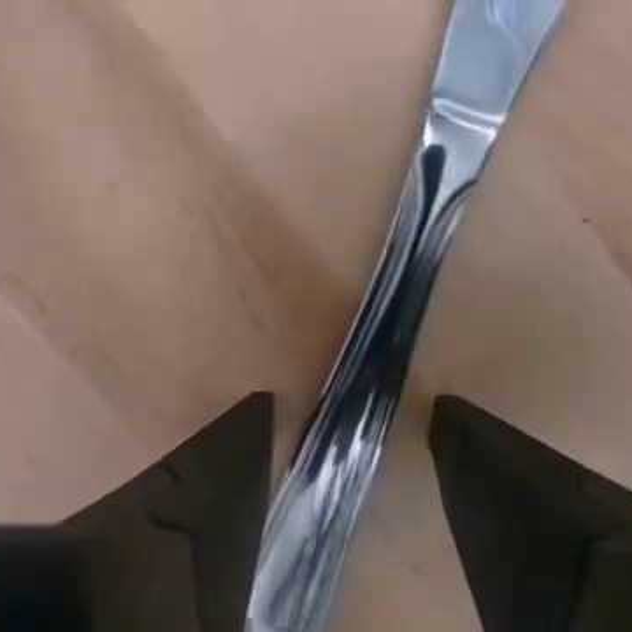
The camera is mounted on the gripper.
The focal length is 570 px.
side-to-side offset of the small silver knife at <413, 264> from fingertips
8 mm to the right
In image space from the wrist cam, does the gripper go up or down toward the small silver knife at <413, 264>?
Up
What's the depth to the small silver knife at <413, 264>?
Around 102 mm
